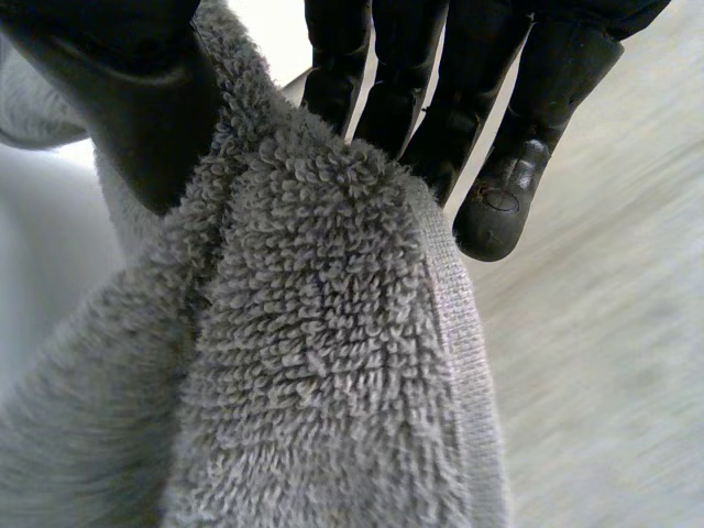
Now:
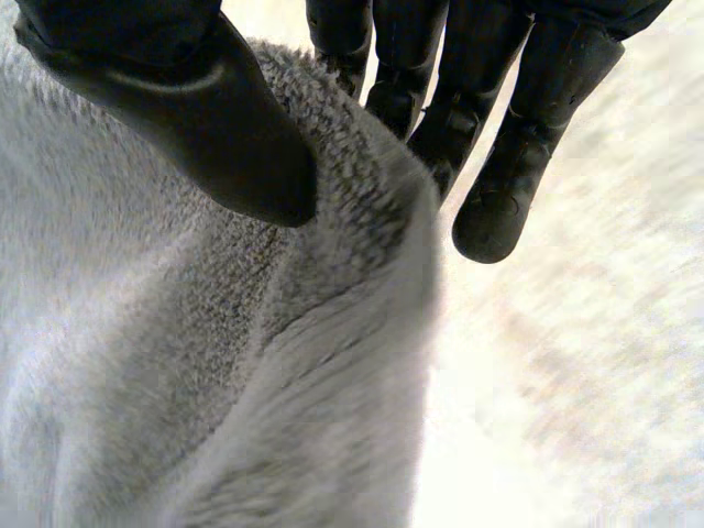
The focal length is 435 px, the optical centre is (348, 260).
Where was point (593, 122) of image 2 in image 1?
[653, 352]
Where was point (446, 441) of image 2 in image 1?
out of view
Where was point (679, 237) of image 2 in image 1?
out of view
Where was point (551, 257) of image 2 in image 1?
[597, 496]
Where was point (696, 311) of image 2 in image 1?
out of view
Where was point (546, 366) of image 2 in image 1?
out of view
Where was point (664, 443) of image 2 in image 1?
out of view
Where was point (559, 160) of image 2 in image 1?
[613, 382]
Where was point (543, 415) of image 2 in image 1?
out of view
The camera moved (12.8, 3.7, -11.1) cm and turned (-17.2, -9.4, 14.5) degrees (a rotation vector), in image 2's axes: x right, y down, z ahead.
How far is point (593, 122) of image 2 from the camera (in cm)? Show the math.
Same point in image 1: (653, 352)
Lens distortion: small
Without the rotation = (653, 352) rotated by (17.2, 9.4, -14.5) degrees = (776, 123)
Parallax in x = 776 - 593 = 183 px
Pixels from centre = 776 - 348 = 428 px
Depth = (focal length * move right - pixels from centre * move ahead) / parallax = (435 * 12.8 - 428 * (-11.1)) / 183 = (5568 - (-4750.8)) / 183 = 10318.8 / 183 = 56.4 cm
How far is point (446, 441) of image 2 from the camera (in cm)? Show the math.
Same point in image 1: out of view, so can't triangulate
Depth: about 61.3 cm
